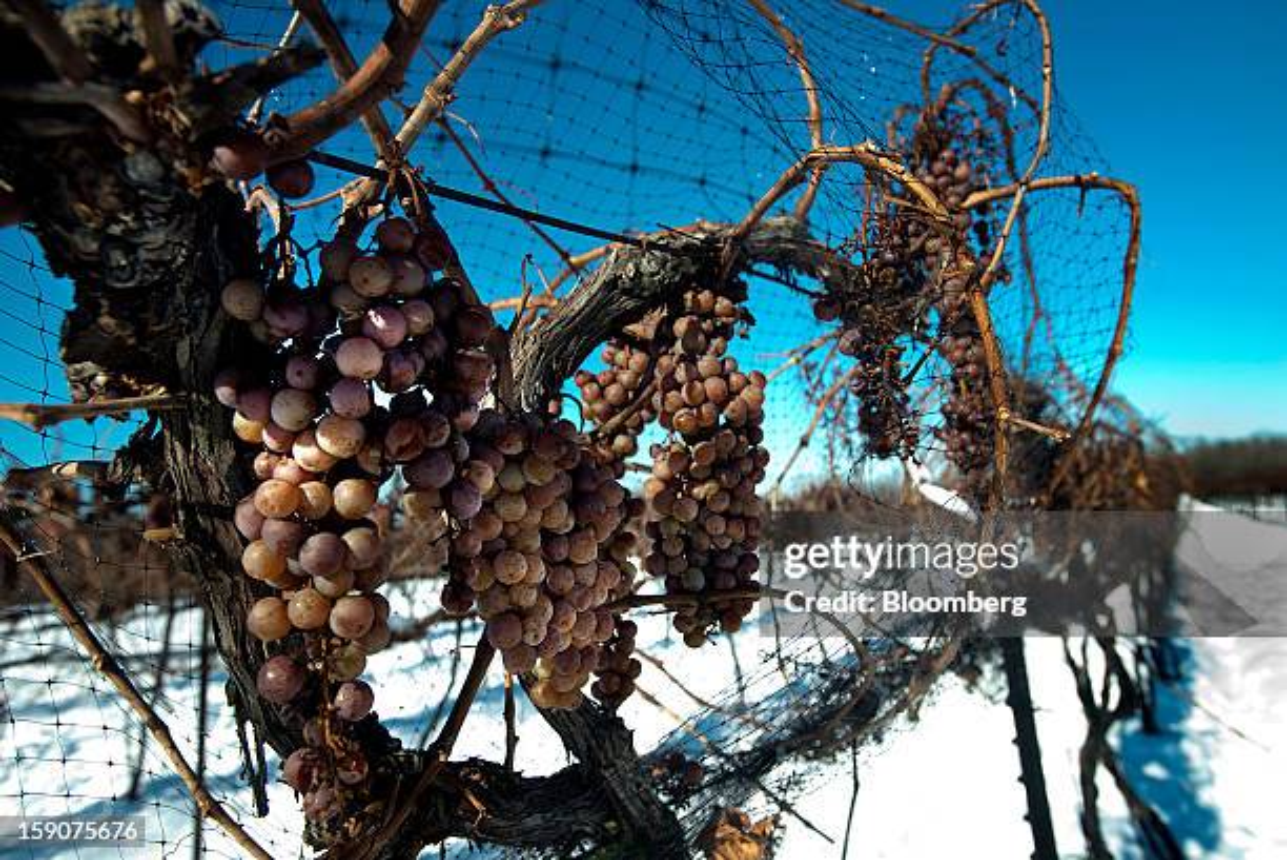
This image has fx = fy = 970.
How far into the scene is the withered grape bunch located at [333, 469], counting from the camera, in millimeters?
357mm
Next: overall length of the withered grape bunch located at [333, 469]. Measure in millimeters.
220mm
